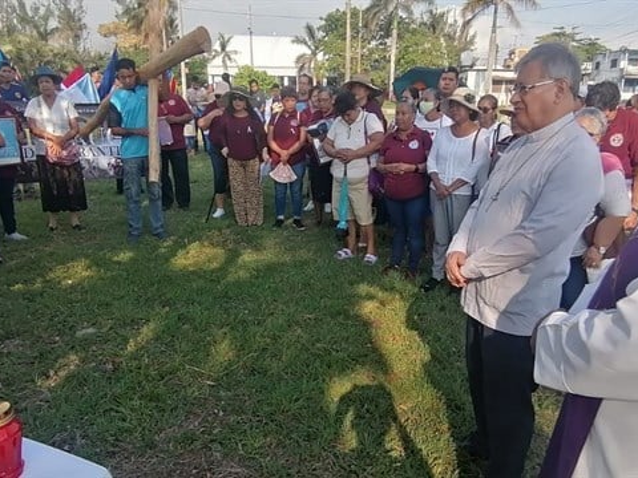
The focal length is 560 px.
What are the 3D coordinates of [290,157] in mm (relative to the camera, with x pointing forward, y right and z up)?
(7179, -365, 1049)

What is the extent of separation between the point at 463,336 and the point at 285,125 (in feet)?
13.2

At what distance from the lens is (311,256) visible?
6.08 meters

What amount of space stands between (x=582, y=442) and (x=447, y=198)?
12.0ft

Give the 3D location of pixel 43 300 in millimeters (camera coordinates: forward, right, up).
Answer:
(4729, -2332, -523)

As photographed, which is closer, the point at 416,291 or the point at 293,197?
the point at 416,291

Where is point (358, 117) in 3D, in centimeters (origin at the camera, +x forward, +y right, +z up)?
(586, 41, 127)

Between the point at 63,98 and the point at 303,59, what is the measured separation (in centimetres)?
5930

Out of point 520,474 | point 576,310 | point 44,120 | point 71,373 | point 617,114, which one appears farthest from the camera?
point 44,120

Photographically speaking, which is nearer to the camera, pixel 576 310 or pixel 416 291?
pixel 576 310

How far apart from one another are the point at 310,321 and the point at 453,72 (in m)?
4.37

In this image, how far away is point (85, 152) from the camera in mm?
10834

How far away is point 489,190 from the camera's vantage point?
7.64 feet

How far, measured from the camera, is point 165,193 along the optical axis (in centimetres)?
842

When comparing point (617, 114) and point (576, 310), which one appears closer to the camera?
point (576, 310)

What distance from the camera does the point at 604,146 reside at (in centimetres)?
445

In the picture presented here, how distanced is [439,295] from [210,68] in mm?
60976

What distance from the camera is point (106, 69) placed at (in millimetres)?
10850

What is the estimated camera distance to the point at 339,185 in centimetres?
621

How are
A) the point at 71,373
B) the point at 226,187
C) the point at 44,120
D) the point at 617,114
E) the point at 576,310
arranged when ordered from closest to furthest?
the point at 576,310, the point at 71,373, the point at 617,114, the point at 44,120, the point at 226,187

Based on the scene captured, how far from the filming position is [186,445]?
293cm

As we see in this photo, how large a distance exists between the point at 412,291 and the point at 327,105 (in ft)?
11.5

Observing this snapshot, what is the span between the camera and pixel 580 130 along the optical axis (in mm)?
2096
